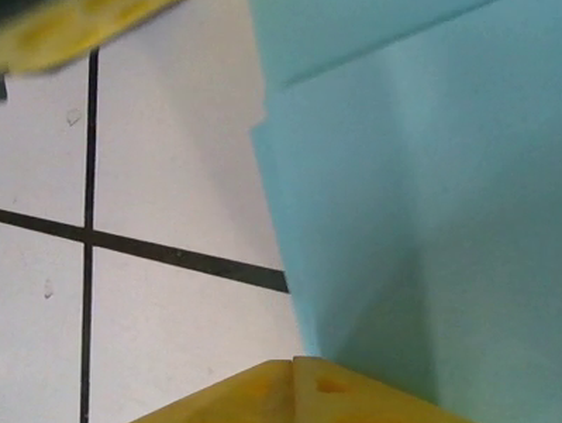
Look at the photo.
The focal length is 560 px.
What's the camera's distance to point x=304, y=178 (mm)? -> Around 100 mm
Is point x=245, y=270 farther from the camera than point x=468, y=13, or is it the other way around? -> Point x=245, y=270
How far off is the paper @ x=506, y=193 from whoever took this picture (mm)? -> Around 79 mm
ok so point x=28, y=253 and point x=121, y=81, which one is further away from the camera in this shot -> Point x=28, y=253
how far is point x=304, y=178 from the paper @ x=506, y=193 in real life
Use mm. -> Around 35 mm
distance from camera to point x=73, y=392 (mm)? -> Around 148 mm
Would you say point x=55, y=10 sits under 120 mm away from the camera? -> Yes
